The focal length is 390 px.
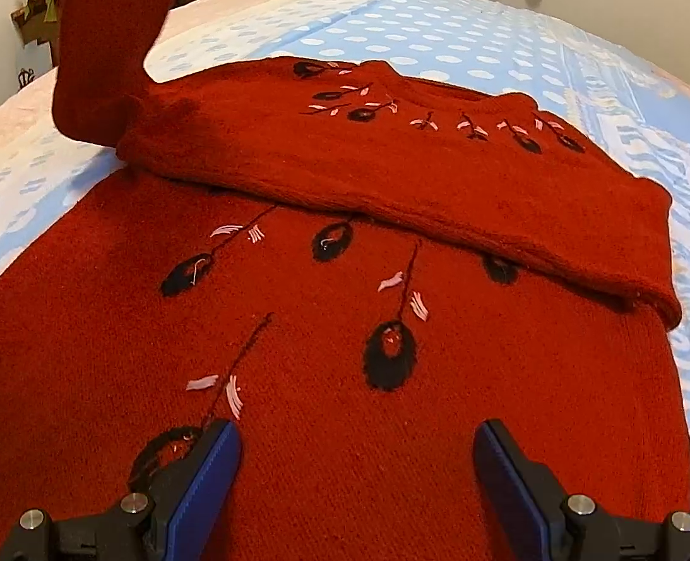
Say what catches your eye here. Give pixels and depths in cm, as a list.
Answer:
- red sweater [325,392]: 12.5 cm
- bed [477,32]: 54.2 cm

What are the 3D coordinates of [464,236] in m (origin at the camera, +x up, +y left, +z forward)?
(0.022, -0.058, 0.181)

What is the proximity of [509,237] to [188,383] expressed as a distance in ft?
0.509

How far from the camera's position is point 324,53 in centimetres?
41.2

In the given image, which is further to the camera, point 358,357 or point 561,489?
point 358,357

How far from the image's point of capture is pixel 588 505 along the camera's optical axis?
2.42 inches

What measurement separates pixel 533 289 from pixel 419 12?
2.269 ft

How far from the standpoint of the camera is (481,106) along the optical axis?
301 mm

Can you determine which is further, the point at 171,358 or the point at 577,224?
the point at 577,224

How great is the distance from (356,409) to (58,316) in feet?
0.476

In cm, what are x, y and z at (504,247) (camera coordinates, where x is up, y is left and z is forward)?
(1.7, -7.6, 17.5)

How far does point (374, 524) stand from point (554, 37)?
3.033 ft

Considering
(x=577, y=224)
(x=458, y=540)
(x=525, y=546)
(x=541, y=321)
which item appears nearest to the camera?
(x=525, y=546)

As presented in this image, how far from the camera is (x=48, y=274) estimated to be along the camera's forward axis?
0.166 meters

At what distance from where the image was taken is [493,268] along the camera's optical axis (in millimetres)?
172

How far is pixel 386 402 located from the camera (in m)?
0.123

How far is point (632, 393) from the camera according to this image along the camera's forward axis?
0.122 meters

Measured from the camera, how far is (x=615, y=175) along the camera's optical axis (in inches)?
9.64
